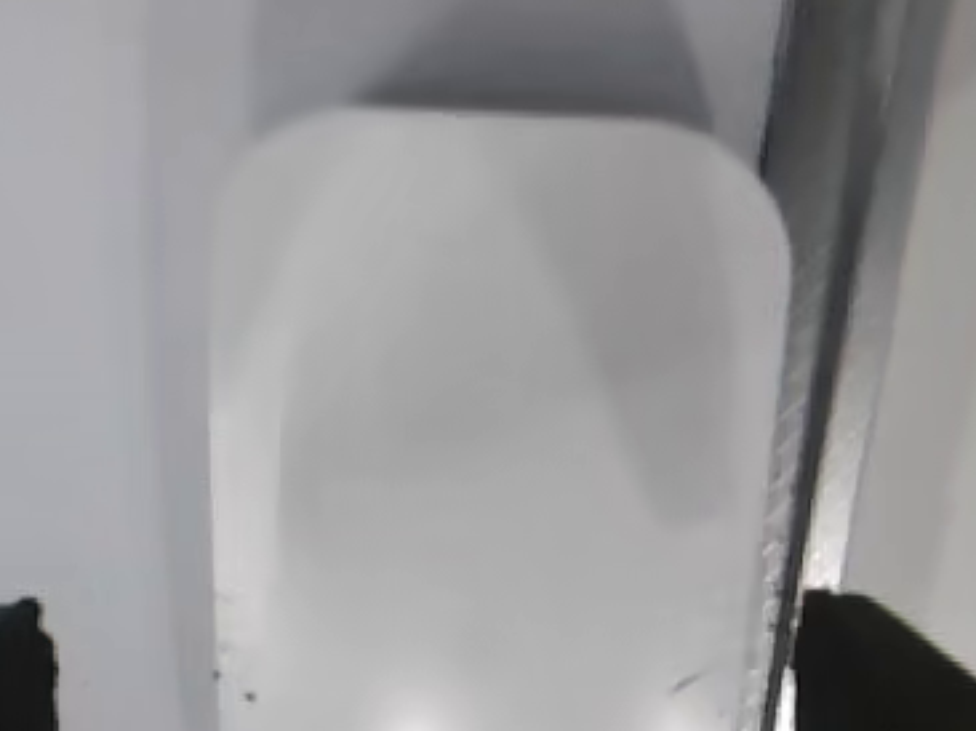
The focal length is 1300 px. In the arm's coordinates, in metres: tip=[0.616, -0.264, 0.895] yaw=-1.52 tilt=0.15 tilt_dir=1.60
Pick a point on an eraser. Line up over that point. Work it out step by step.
Eraser: pixel (489, 590)
Spot straight below the gripper: (458, 482)
Offset right in the image: about 0.003 m
Offset up in the image: about -0.014 m
Image right, in the arm's axes = (cos(yaw), sin(yaw)) = (cos(-1.52), sin(-1.52)) = (0.051, -0.999)
Image up, in the arm's axes = (-sin(yaw), cos(yaw)) = (0.999, 0.051)
Move = offset right * image right + offset up * image up = 0.003 * (0.051, -0.999) + (-0.014) * (0.999, 0.051) = (-0.014, -0.004) m
Goal = tip + move = (0.616, -0.264) + (-0.014, -0.004) = (0.602, -0.268) m
Length of the move = sqrt((-0.014)^2 + (-0.004)^2) = 0.015 m
Lined up before the move (within 0.02 m)? 0.015 < 0.02, so yes
